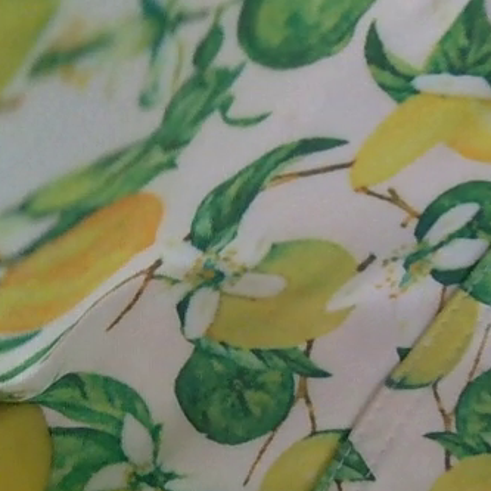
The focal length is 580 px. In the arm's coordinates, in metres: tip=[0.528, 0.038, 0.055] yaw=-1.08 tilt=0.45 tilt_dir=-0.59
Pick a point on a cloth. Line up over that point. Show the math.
Cloth: pixel (373, 182)
Spot straight below the gripper: (320, 416)
Gap right in the picture ~ 0.012 m
Gap up in the picture ~ 0.039 m
Picture right, in the arm's axes = (cos(yaw), sin(yaw)) = (cos(-1.08), sin(-1.08)) = (0.471, -0.882)
Picture up, in the arm's axes = (-sin(yaw), cos(yaw)) = (0.882, 0.471)
Move = gap right * picture right + gap up * picture up = 0.012 * (0.471, -0.882) + 0.039 * (0.882, 0.471) = (0.040, 0.008) m
Goal = tip + move = (0.528, 0.038) + (0.040, 0.008) = (0.568, 0.046) m
Distance to move = sqrt(0.040**2 + 0.008**2) = 0.041 m
Lined up before the move (within 0.02 m)? 0.041 >= 0.02, so no
